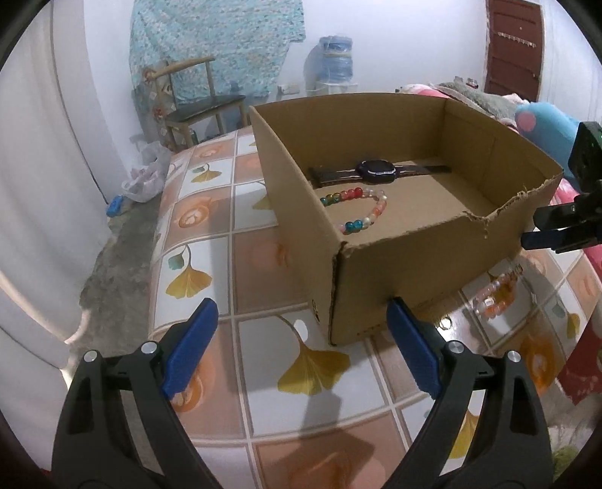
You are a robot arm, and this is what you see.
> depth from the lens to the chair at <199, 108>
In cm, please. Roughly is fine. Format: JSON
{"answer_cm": 101}
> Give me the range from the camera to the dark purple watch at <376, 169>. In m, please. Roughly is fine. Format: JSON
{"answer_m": 0.29}
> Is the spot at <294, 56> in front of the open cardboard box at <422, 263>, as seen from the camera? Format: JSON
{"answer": false}
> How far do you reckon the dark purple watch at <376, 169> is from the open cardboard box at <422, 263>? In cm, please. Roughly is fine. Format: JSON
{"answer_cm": 23}
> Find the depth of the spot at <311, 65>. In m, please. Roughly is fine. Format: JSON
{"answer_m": 1.44}
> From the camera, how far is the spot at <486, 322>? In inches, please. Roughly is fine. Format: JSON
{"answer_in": 6}
